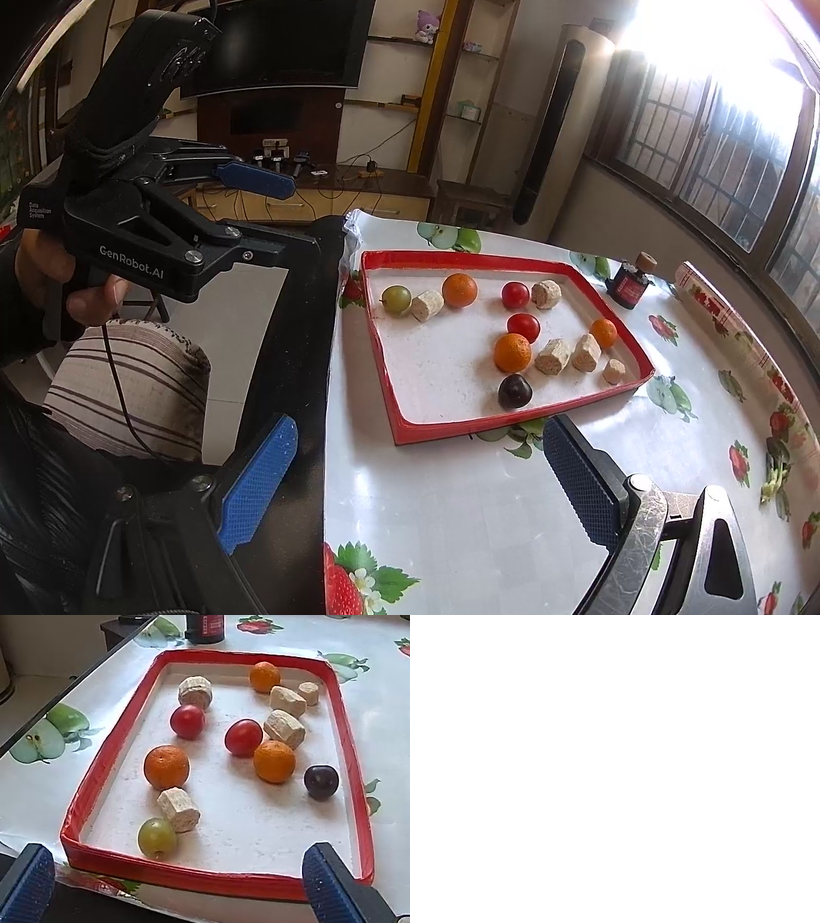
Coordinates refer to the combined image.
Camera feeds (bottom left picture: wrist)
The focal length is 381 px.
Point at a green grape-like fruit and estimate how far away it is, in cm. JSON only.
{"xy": [157, 836], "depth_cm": 24.6}
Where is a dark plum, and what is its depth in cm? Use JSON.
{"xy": [320, 781], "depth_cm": 28.0}
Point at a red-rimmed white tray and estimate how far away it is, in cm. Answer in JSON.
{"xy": [356, 766], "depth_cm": 27.8}
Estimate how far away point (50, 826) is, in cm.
28.3
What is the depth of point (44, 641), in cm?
202.8
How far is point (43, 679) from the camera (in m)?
2.199
